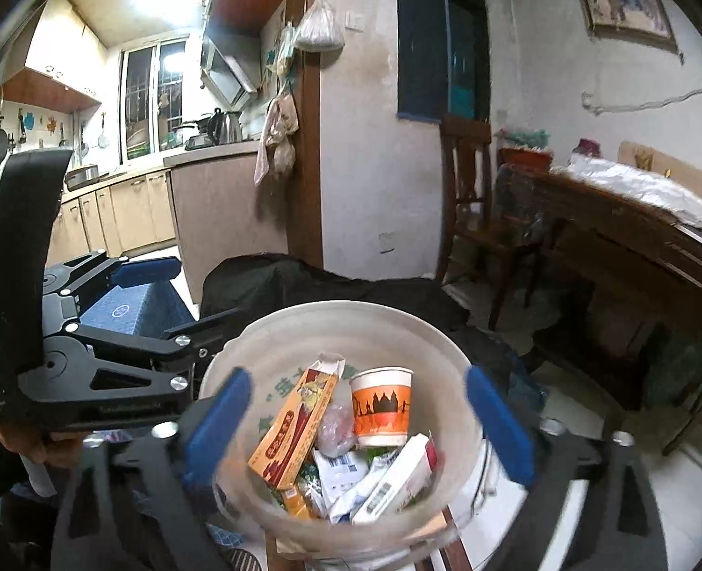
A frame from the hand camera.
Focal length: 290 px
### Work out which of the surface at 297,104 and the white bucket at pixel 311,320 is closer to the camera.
the white bucket at pixel 311,320

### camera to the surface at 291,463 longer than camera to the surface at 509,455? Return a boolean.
true

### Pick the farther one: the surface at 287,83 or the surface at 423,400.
the surface at 287,83

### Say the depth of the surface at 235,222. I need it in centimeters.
116.0 cm

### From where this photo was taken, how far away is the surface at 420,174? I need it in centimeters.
119.1 cm

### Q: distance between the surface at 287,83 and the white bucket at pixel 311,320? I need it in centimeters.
100.6 cm

